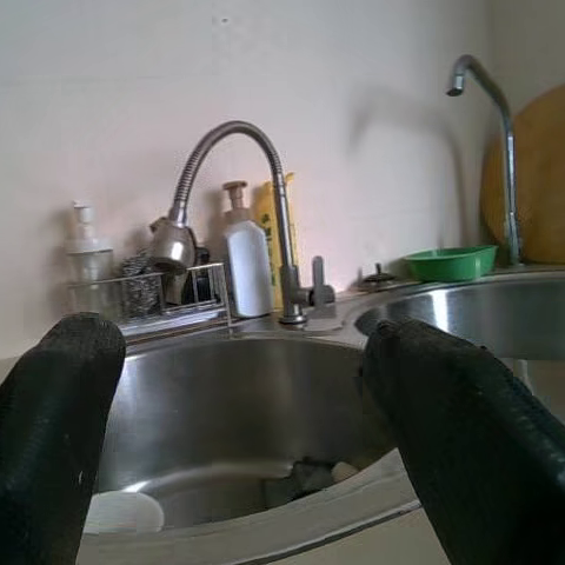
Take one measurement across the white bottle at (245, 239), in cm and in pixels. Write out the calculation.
Real size ≈ 18.6 cm
Edges: (236, 181), (257, 316)
Size in the image = √((257 - 236)² + (316 - 181)²) = 137 px
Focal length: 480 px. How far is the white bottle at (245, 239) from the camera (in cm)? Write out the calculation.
Depth = focal length · real size / size in the image = 480 · 18.6 / 137 = 65.2 cm
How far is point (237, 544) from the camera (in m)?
0.20
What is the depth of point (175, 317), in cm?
60.4
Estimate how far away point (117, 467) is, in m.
0.53
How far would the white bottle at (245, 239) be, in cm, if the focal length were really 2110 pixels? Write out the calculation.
Depth = focal length · real size / size in the image = 2110 · 18.6 / 137 = 286.5 cm
